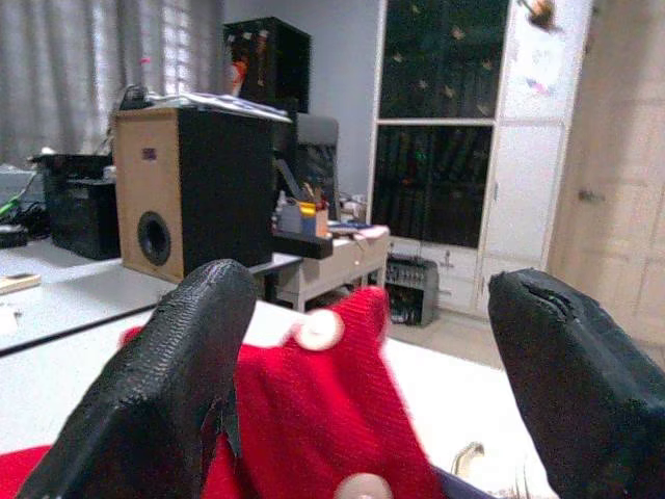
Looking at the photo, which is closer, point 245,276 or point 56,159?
point 245,276

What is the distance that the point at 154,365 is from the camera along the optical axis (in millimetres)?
60

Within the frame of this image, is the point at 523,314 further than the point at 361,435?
No

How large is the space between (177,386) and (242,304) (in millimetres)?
37

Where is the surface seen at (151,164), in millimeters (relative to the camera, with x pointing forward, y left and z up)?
(845, 368, 168)

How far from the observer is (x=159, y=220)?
0.852m

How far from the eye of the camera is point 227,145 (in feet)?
2.858

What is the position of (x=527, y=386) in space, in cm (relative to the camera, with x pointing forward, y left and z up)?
(8.4, -3.9, -2.8)

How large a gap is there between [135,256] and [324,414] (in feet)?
2.952

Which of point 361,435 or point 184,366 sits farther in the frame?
point 361,435

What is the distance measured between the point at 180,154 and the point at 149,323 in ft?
2.609

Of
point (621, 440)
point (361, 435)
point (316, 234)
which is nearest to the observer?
point (621, 440)

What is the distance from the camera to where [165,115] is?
0.800 metres

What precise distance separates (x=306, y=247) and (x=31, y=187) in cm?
79.1

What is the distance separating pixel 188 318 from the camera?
70mm

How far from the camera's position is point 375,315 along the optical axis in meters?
0.138

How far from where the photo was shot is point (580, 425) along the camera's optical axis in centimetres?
6.7

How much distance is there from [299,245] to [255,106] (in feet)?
1.196

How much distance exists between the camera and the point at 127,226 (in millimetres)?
914

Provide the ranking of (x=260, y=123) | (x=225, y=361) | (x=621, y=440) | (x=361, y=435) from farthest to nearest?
(x=260, y=123), (x=361, y=435), (x=225, y=361), (x=621, y=440)

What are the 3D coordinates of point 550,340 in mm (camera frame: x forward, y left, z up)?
(75, -38, -16)

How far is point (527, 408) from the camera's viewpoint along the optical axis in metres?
0.085
